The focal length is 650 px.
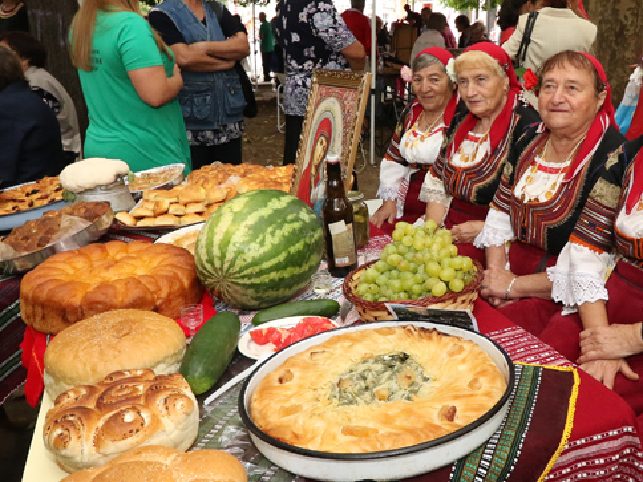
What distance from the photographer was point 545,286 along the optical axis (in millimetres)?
2867

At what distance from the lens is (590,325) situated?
2.50 meters

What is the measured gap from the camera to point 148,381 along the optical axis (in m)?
1.62

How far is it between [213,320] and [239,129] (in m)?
3.70

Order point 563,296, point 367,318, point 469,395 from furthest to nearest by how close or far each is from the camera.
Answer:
1. point 563,296
2. point 367,318
3. point 469,395

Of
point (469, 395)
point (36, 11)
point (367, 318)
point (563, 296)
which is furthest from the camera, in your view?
point (36, 11)

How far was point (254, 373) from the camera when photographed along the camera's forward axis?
1639mm

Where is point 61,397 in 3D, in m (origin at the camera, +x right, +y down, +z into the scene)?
(-0.62, 0.38, 1.64)

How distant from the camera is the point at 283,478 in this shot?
4.64ft

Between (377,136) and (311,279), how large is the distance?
1089 centimetres

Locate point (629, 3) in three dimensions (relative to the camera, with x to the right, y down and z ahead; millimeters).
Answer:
(3526, -2720, 7231)

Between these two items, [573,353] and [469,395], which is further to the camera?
[573,353]

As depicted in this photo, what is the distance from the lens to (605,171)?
2647 millimetres

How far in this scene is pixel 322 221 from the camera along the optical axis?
2667mm

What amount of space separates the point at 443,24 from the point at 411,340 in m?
14.3

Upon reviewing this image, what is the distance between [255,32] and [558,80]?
19.6m

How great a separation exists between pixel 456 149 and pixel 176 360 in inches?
89.7

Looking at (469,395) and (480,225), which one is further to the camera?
(480,225)

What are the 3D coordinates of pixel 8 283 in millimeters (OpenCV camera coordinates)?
(-1148, 161, 2562)

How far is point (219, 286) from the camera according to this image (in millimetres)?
2228

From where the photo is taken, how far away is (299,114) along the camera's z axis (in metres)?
5.88

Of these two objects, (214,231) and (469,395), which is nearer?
(469,395)

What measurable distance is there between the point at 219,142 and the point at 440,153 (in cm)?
205
